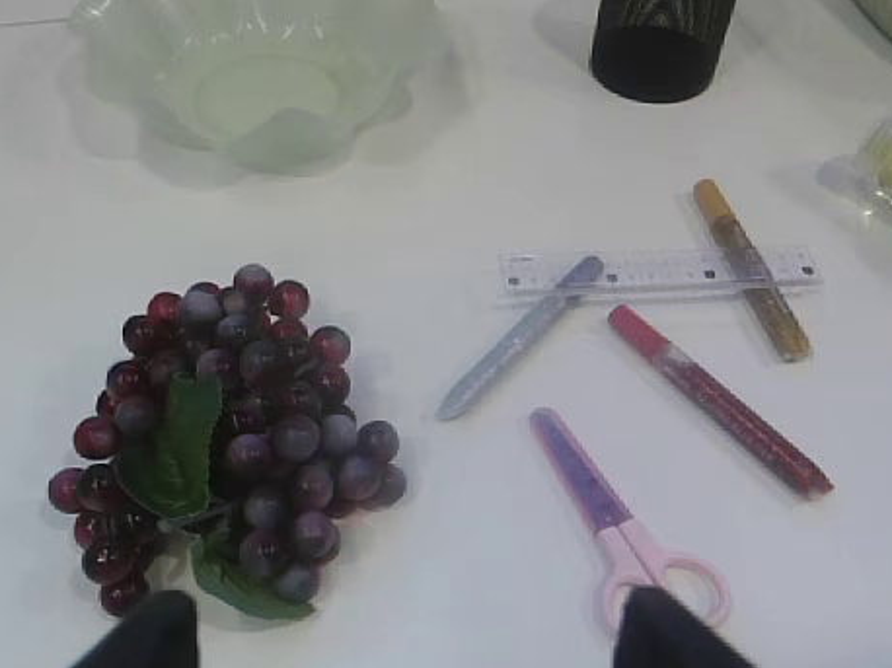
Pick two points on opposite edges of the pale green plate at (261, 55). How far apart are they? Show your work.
Actual size ≈ 19.8 cm
Opposite edges: (92, 70), (417, 70)
Size in the image = 417 - 92 = 325 px
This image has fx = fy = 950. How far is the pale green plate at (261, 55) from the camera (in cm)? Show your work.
Depth = focal length × actual size / size in the image = 950 × 19.8 / 325 = 57.9 cm
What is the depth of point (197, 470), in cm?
36.3
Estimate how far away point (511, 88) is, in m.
0.616
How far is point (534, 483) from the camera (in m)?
0.422
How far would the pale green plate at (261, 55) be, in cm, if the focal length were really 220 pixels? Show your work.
Depth = focal length × actual size / size in the image = 220 × 19.8 / 325 = 13.4 cm
